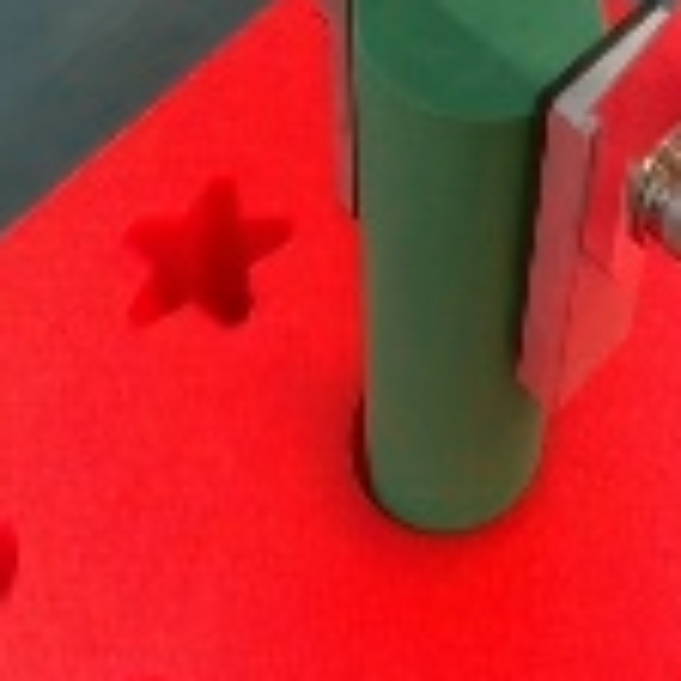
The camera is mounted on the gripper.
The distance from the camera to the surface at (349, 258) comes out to 19.9cm.
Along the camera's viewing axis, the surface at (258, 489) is 17.0cm out.
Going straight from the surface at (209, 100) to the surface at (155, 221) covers 3.3cm.
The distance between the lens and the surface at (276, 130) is 22.5cm.
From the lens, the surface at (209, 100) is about 23.4cm away.
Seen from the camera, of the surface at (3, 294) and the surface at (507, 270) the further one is the surface at (3, 294).
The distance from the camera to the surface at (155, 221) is 21.3cm.
